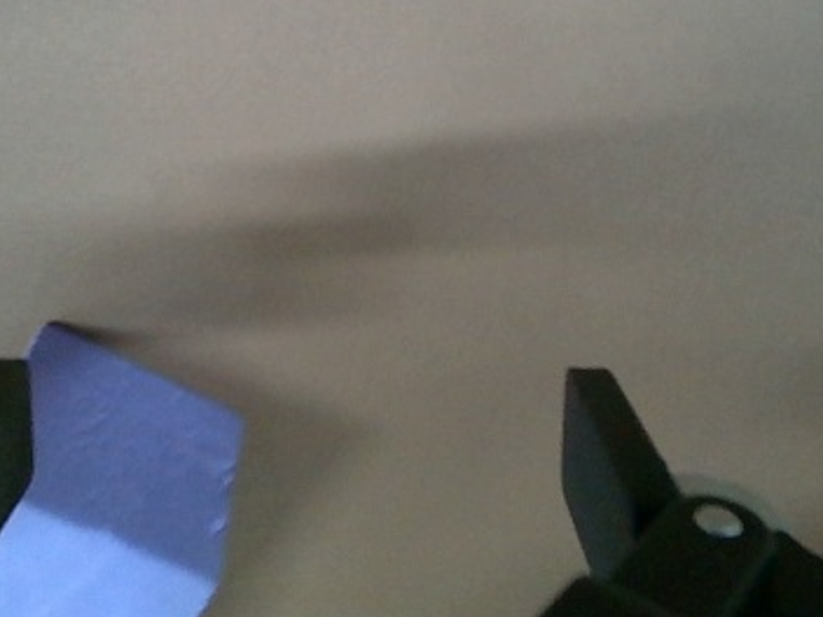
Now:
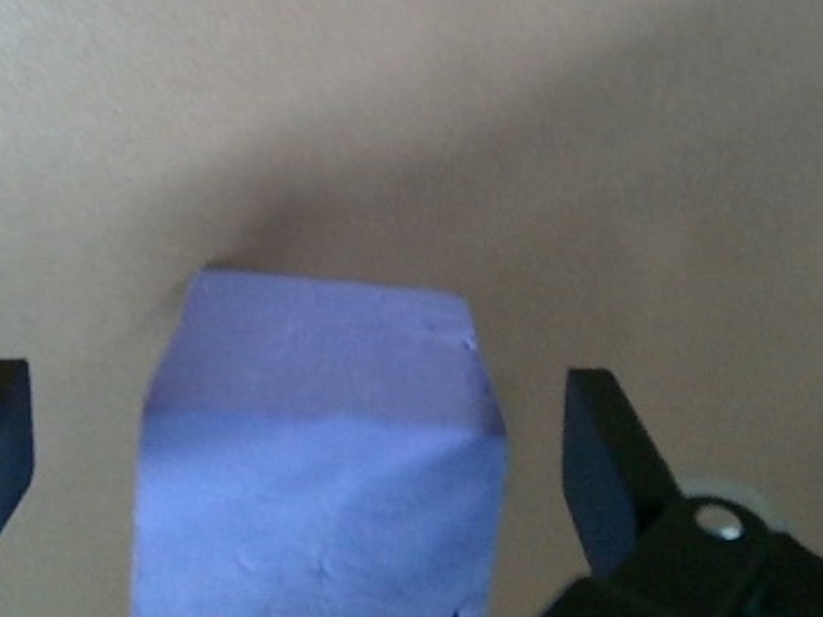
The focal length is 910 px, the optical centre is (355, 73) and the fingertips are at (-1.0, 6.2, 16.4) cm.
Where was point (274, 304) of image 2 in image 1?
[93, 385]
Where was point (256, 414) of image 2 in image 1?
[44, 508]
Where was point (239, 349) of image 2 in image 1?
[51, 431]
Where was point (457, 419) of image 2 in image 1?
[187, 555]
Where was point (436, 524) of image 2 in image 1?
out of view
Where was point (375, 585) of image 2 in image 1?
out of view
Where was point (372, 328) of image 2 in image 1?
[158, 436]
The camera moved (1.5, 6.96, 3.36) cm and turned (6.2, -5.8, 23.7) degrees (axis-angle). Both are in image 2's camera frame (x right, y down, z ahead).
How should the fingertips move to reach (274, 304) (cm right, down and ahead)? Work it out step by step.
Match in image 1: (93, 385)
Lens distortion: small
Corrected for the turn = (93, 385) rotated by (-6.2, 5.8, -23.7) degrees = (349, 555)
Shift in y = 555 - 304 = 251 px
Pixels from centre = 555 - 73 = 482 px
Depth = (focal length * move down - pixels from centre * move ahead) / shift = (910 * 6.96 - 482 * 3.36) / 251 = (6333.6 - 1619.52) / 251 = 4714.08 / 251 = 18.8 cm
Right of the camera = (x - centre x) * depth / focal length = (274 - 355) * 18.8 / 910 = -1.7 cm
Down from the camera = (y - centre y) * depth / focal length = (304 - 73) * 18.8 / 910 = 4.8 cm
From the fingertips = (right, down, depth) - fingertips = (-1.7, 4.8, 18.8) - (-1.0, 6.2, 16.4) = (-0.7, -1.4, 2.4) cm
Between the fingers? no
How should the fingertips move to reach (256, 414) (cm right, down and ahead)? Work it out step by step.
Match in image 1: (44, 508)
Lens distortion: small
Corrected for the turn = (44, 508) rotated by (-6.2, 5.8, -23.7) degrees = (353, 700)
Shift in y = 700 - 414 = 286 px
Pixels from centre = 700 - 73 = 627 px
Depth = (focal length * move down - pixels from centre * move ahead) / shift = (910 * 6.96 - 627 * 3.36) / 286 = (6333.6 - 2106.72) / 286 = 4226.88 / 286 = 14.8 cm
Right of the camera = (x - centre x) * depth / focal length = (256 - 355) * 14.8 / 910 = -1.6 cm
Down from the camera = (y - centre y) * depth / focal length = (414 - 73) * 14.8 / 910 = 5.5 cm
From the fingertips = (right, down, depth) - fingertips = (-1.6, 5.5, 14.8) - (-1.0, 6.2, 16.4) = (-0.6, -0.7, -1.6) cm
Between the fingers? yes
